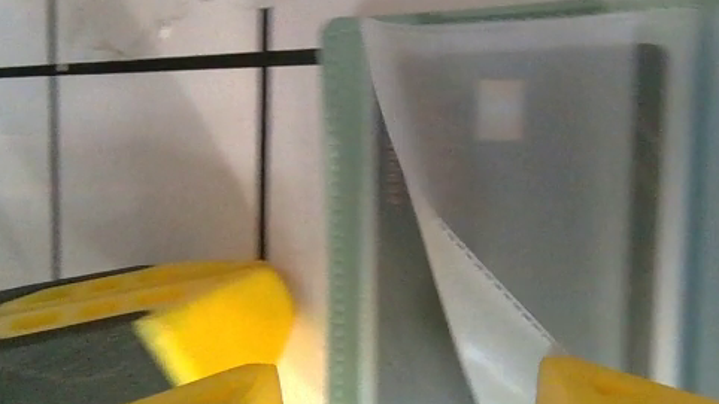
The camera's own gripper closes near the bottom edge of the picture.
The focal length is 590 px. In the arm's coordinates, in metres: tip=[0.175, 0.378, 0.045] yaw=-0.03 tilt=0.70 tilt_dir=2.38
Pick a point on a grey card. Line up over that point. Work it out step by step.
Grey card: at (513, 187)
Spot straight below the gripper: (474, 350)
Error right in the image ≈ 0.009 m
Error up in the image ≈ 0.032 m
Image right, in the arm's axes = (cos(yaw), sin(yaw)) = (cos(-0.03), sin(-0.03)) = (1.000, -0.030)
Image up, in the arm's axes = (-sin(yaw), cos(yaw)) = (0.030, 1.000)
Move = error right × image right + error up × image up = 0.009 × (1.000, -0.030) + 0.032 × (0.030, 1.000) = (0.010, 0.032) m
New position = tip + move = (0.175, 0.378) + (0.010, 0.032) = (0.185, 0.410) m
Length of the move = √(0.010² + 0.032²) = 0.034 m
Lined up before moving (within 0.02 m)? 0.034 ≥ 0.02, so no
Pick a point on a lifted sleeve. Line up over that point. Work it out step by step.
Lifted sleeve: at (476, 289)
Spot straight below the gripper: (474, 350)
Error right in the image ≈ 0.002 m
Error up in the image ≈ 0.013 m
Image right, in the arm's axes = (cos(yaw), sin(yaw)) = (cos(-0.03), sin(-0.03)) = (1.000, -0.030)
Image up, in the arm's axes = (-sin(yaw), cos(yaw)) = (0.030, 1.000)
Move = error right × image right + error up × image up = 0.002 × (1.000, -0.030) + 0.013 × (0.030, 1.000) = (0.002, 0.013) m
New position = tip + move = (0.175, 0.378) + (0.002, 0.013) = (0.177, 0.391) m
Length of the move = √(0.002² + 0.013²) = 0.013 m
Lined up before moving (within 0.02 m)? 0.013 < 0.02, so yes
